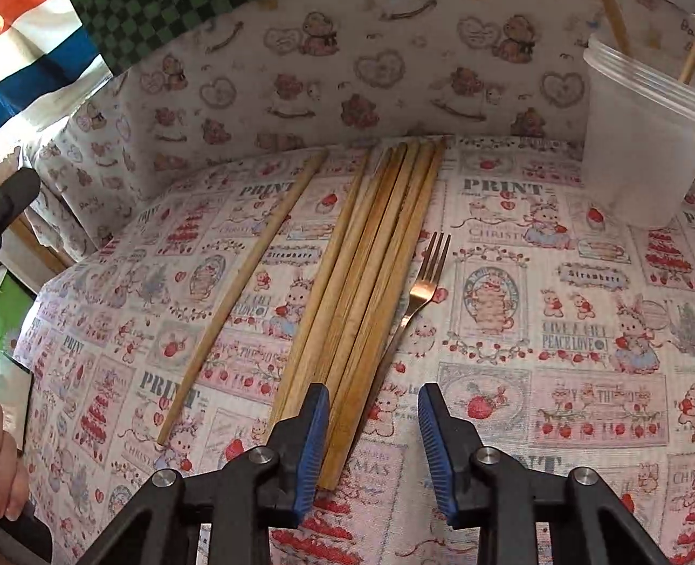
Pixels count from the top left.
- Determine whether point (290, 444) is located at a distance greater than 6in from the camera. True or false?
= False.
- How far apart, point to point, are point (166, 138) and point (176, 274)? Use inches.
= 6
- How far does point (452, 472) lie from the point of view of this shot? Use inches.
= 3
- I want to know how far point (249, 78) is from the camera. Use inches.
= 9
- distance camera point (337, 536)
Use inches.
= 4
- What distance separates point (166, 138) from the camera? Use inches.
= 11
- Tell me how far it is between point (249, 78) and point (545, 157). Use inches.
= 9
